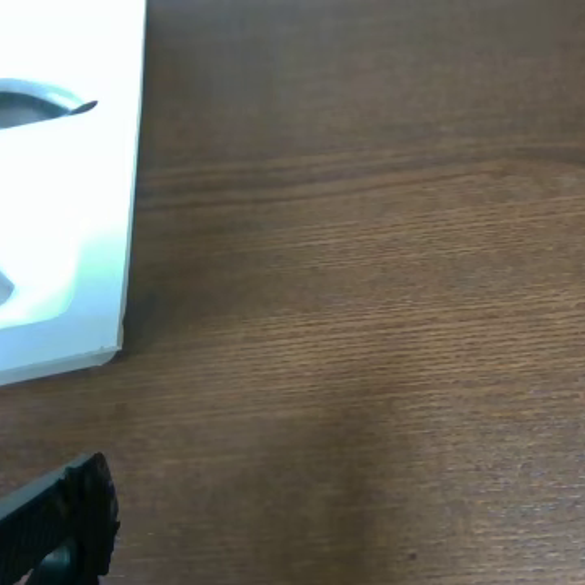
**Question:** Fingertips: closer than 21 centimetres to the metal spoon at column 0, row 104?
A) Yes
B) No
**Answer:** B)

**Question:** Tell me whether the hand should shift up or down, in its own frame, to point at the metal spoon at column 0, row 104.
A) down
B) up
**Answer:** B)

